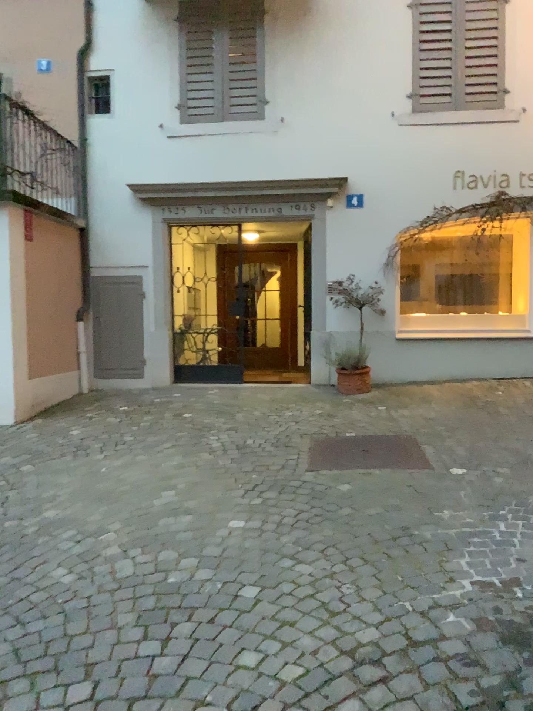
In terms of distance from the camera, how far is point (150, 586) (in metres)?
2.64

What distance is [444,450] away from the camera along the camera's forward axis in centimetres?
418

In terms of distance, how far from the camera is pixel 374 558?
270 centimetres

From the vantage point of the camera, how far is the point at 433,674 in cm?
188

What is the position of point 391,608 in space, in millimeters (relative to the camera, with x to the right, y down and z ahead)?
(485, 1001, 2270)

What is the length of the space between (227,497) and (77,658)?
5.01 feet

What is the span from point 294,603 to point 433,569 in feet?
2.06

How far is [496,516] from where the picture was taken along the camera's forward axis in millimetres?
3021

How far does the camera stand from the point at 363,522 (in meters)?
3.12

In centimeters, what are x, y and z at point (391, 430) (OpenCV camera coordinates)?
(102, 67, 476)

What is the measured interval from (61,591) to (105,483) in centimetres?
132

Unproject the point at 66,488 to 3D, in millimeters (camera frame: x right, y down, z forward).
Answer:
(-1314, 932, 3904)

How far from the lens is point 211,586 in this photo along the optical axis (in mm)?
2594

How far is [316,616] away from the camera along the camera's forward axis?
2.28 m

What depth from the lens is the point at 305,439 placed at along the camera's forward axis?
4.72m

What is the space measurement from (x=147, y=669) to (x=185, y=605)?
1.27 ft
